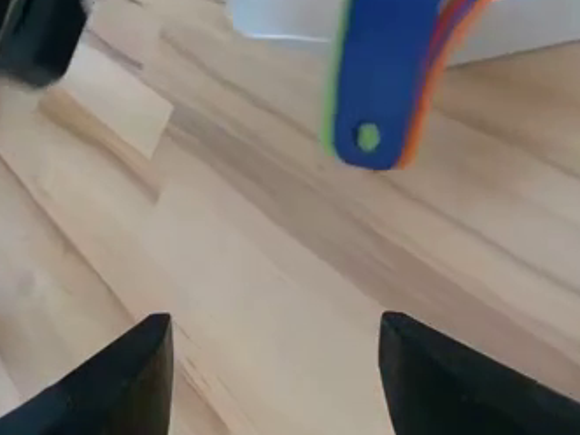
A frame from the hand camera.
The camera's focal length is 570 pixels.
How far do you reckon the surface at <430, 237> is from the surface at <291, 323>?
Approximately 87 millimeters.
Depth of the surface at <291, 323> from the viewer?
Approximately 305 millimeters.
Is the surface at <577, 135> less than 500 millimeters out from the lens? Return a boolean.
True
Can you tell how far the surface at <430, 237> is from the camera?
Approximately 270 millimeters.
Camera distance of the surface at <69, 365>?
Approximately 415 millimeters.
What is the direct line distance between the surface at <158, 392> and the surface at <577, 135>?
Approximately 215 millimeters.
